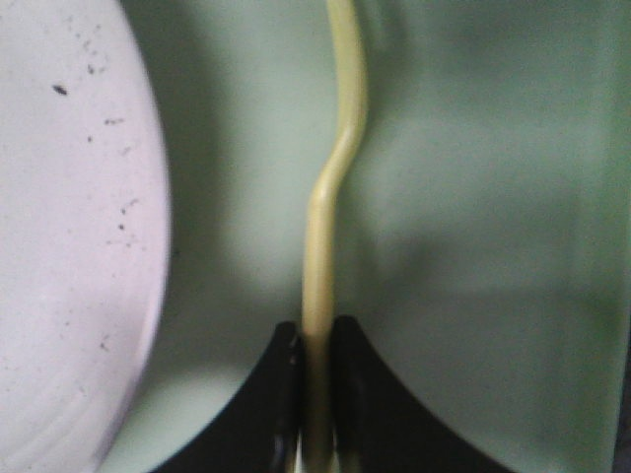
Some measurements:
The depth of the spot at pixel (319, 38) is 11.8 cm.
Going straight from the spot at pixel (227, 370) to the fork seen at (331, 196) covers 5.3 cm.
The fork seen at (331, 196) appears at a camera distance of 11.7 cm.
